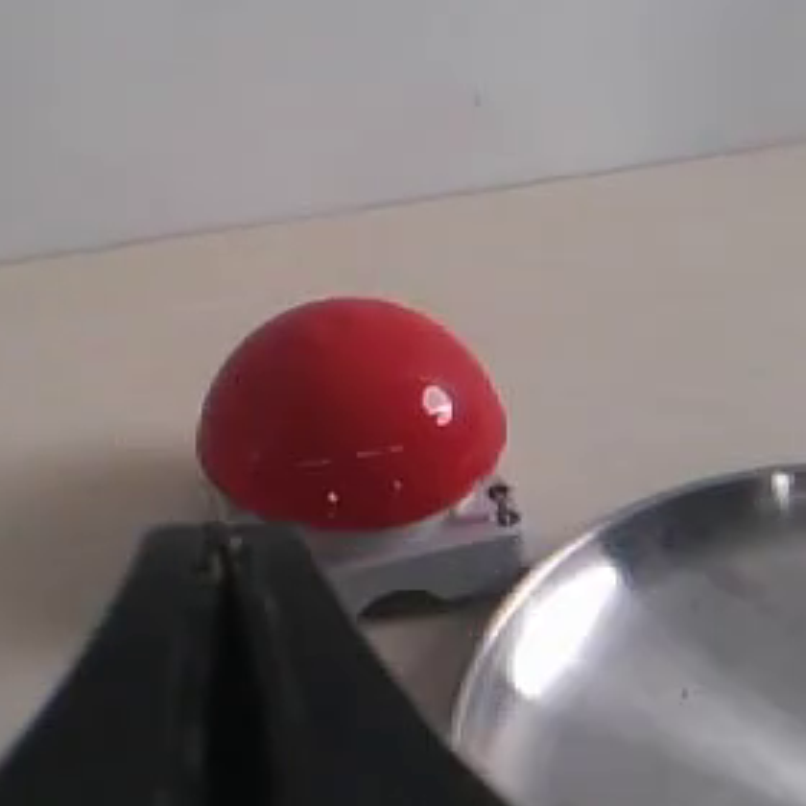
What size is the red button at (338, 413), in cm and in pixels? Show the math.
True size: about 8.9 cm
Endpoints: (202, 413), (502, 413)
Apparent size = 502 - 202 = 300 px
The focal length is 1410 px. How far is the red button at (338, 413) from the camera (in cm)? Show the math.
Distance = focal length * true size / apparent size = 1410 * 8.9 / 300 = 41.8 cm
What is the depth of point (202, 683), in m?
0.09
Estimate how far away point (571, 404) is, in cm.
49.7
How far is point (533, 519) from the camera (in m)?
0.45
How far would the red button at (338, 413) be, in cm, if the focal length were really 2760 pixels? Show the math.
Distance = focal length * true size / apparent size = 2760 * 8.9 / 300 = 81.9 cm
